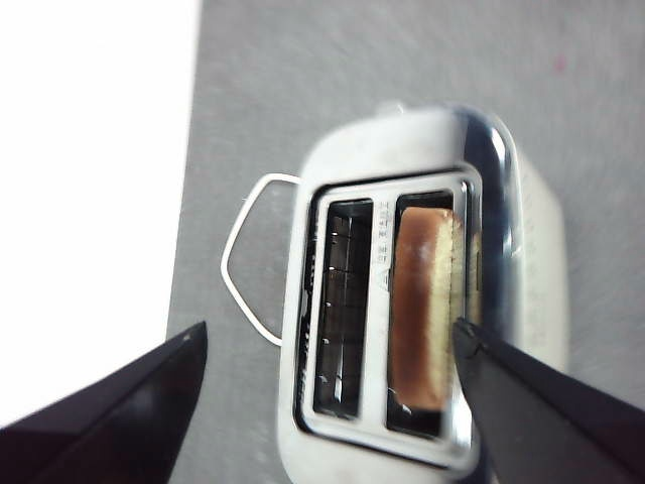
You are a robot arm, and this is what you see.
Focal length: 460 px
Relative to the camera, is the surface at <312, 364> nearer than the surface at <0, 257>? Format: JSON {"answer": true}
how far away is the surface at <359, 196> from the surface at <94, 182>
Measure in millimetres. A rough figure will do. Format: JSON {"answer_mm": 421}
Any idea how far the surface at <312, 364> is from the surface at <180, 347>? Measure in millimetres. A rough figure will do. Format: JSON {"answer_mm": 200}
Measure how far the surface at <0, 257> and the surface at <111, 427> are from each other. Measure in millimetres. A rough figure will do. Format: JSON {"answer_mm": 515}
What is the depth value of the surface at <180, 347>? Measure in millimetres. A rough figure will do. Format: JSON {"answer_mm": 110}
